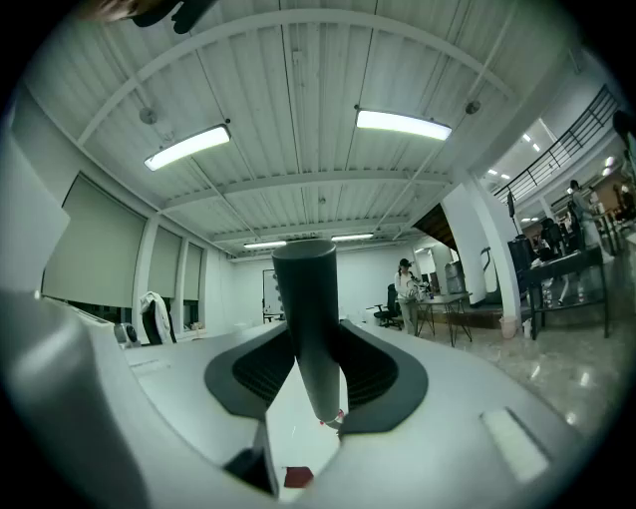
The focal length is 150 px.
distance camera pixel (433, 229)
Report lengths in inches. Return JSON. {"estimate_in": 147.7}
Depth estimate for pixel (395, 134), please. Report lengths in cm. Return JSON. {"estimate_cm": 153.7}
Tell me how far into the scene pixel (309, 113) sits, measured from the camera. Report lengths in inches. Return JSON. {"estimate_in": 50.0}
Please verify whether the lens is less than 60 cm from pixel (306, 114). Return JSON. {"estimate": false}
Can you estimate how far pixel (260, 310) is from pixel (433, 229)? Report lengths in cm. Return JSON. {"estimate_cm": 592.3}
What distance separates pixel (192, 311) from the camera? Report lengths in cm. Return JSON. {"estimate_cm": 318.0}
